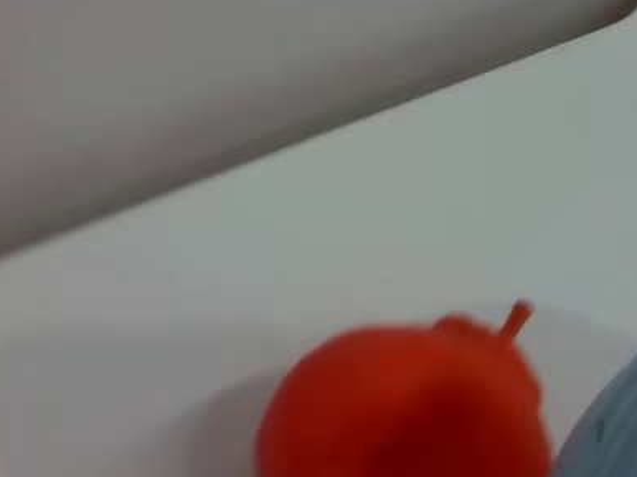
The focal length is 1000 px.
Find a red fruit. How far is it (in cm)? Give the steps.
Position in the image: (403, 443)
Edge pixels: (256, 463), (543, 421)
Span in the image = sqrt((543 - 256)^2 + (463 - 421)^2) = 290 px
Physical span: about 8.0 cm
Distance = focal length * physical span / span in the image = 1000 * 8.0 / 290 = 27.6 cm
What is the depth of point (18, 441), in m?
0.305
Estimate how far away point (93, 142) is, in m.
0.359
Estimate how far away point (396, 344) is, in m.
0.275
